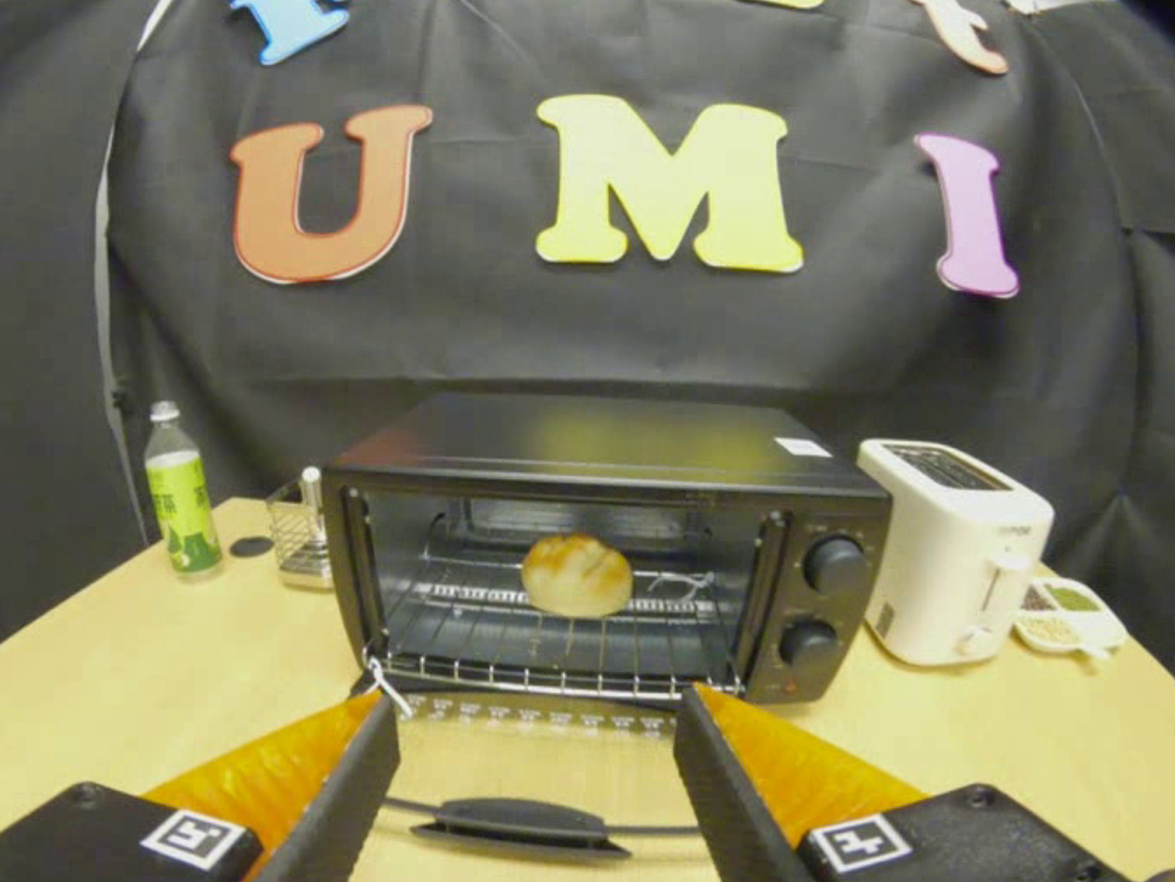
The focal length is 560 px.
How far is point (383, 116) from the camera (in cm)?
61.3
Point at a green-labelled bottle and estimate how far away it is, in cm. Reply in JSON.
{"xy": [168, 455], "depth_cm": 44.9}
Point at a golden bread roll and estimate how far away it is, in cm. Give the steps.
Position in the image: (572, 569)
Edge pixels: (521, 575), (632, 575)
Apparent span = 632 - 521 = 111 px
Real span ~ 7.1 cm
Distance = focal length * real span / apparent span = 560 * 7.1 / 111 = 35.8 cm
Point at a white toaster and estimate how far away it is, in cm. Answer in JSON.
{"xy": [969, 525], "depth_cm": 31.5}
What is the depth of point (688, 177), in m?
0.631
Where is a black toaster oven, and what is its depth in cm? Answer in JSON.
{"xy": [705, 485], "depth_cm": 28.3}
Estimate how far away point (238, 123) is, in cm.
59.7
